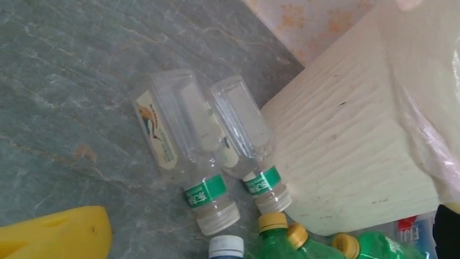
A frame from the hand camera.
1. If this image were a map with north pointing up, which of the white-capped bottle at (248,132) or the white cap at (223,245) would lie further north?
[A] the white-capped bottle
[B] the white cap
[A] the white-capped bottle
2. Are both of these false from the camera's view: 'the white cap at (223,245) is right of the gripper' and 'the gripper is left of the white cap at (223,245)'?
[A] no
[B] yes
[B] yes
